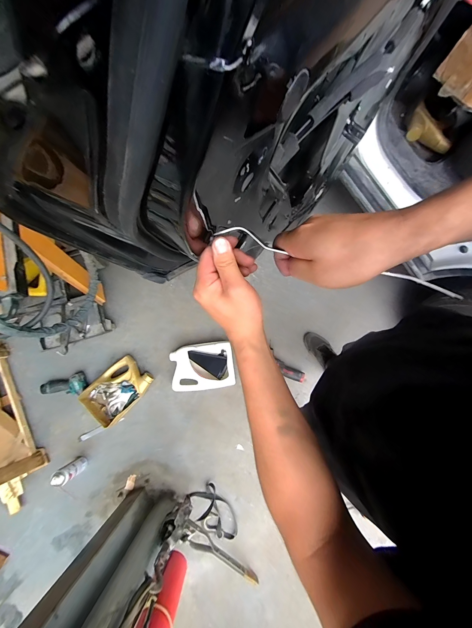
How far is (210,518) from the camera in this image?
1.15 m

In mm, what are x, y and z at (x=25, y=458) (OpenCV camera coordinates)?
(-927, 636, 1113)

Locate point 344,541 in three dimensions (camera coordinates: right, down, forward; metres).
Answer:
(0.101, 0.213, 0.236)

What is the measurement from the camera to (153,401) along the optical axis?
125.7 centimetres

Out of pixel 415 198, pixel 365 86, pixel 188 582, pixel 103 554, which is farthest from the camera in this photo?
pixel 188 582

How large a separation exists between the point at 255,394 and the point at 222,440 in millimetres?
1089

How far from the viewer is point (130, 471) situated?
1.20 meters

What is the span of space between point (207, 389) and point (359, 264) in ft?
3.66

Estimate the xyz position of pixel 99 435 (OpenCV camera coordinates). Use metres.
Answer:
(-0.658, 0.585, 1.223)

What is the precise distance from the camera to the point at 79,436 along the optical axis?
1.22 m

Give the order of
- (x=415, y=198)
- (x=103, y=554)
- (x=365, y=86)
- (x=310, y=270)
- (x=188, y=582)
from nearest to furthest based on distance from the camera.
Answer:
(x=310, y=270), (x=365, y=86), (x=103, y=554), (x=415, y=198), (x=188, y=582)

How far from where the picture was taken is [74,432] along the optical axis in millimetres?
1226

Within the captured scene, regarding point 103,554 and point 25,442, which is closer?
point 103,554

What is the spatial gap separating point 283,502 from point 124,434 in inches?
47.89

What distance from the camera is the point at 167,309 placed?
4.500 feet

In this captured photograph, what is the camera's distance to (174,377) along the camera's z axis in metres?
1.21

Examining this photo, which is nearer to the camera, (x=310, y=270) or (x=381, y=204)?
(x=310, y=270)

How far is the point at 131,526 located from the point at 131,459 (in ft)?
0.94

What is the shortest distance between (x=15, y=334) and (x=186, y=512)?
89.3cm

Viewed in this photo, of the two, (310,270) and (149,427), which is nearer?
(310,270)

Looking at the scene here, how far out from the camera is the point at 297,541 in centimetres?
24.1

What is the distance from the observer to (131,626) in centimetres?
59.2

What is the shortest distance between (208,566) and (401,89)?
2.21 meters
